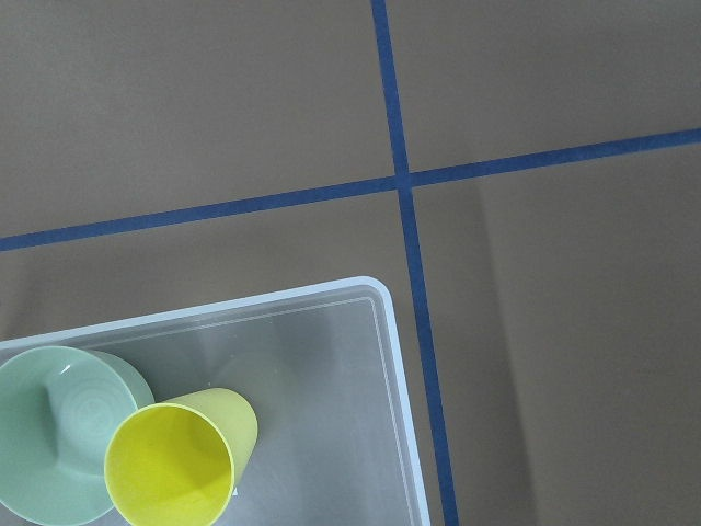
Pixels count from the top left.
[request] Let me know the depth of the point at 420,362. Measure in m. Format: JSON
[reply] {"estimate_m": 0.354}
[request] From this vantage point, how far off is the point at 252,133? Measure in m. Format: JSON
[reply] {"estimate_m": 0.366}
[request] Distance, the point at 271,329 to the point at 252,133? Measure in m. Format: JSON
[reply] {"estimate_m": 0.141}
